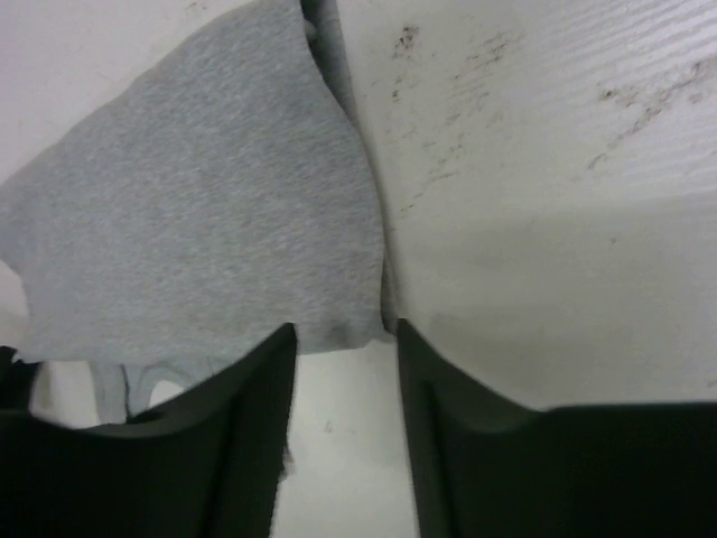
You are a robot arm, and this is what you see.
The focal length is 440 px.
How far into the scene is the spot at pixel (668, 165), counting from the camera (centimetres)? Number only.

11.8

Find the distance between the spot at pixel (27, 104) and the camera. In centimetres, please. Number only.

32.0

Say the depth of the spot at pixel (85, 103). In centimetres, please. Number only.

27.5

How far is the spot at pixel (327, 516) from where the picture was taken (centimetres)? Number only.

23.5

Of the spot at pixel (276, 377) and the spot at pixel (201, 321), which sits deeper in the scene?

spot at pixel (201, 321)

What's the z-distance of the spot at pixel (450, 71) from the camera (centimetres)? Number only.

14.5

